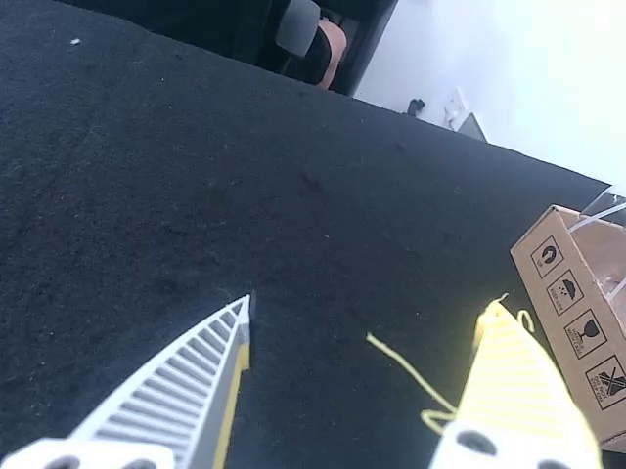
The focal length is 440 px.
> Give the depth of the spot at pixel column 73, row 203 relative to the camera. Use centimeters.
25.7 centimeters
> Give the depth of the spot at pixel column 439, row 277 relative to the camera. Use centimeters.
31.1 centimeters
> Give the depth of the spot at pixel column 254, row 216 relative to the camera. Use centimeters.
29.5 centimeters
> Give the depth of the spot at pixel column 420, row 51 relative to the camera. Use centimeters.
157.3 centimeters
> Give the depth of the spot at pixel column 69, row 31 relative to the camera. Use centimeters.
37.7 centimeters
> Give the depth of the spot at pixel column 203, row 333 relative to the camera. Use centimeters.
10.8 centimeters
